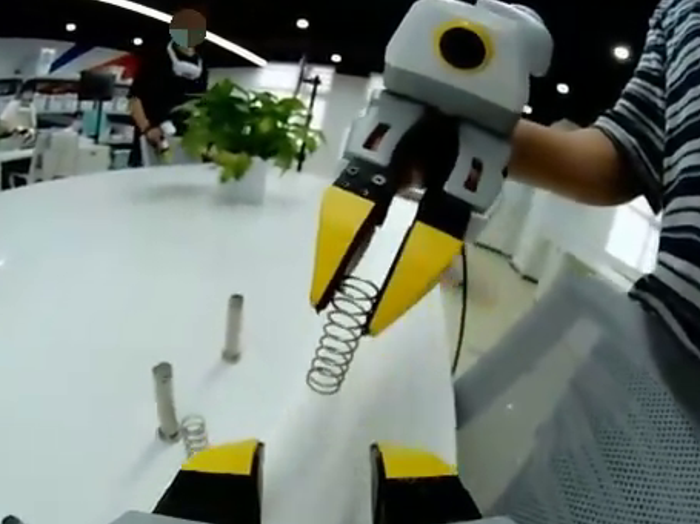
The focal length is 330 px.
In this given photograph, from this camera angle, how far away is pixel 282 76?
4.343m

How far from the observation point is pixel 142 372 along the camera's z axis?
0.198m

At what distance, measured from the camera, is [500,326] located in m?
2.404

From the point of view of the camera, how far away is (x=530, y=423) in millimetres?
222

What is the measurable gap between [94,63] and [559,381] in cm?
568.0

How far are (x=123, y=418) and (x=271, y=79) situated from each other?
5.250 m

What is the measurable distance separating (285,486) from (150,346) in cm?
16.3

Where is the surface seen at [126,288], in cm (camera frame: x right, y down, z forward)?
(-24.7, 2.4, 30.0)

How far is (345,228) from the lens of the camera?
4.81 inches

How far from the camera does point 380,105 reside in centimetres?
16.2

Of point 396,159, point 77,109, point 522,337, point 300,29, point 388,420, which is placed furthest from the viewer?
point 300,29

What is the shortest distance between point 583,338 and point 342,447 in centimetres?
21.3

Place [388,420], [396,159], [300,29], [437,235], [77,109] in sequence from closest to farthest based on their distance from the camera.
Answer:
[437,235]
[396,159]
[388,420]
[77,109]
[300,29]

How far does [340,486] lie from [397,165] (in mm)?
181

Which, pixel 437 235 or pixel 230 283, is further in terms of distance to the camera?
pixel 230 283

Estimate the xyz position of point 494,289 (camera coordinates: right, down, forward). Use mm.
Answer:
(1579, 273, 3294)

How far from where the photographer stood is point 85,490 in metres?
0.096

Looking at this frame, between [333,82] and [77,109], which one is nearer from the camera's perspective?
[77,109]

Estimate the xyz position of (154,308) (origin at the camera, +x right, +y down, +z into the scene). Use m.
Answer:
(-0.195, 0.043, 0.282)

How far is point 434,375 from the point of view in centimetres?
29.7

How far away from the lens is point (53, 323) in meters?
0.204

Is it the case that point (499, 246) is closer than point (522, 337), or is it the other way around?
point (522, 337)
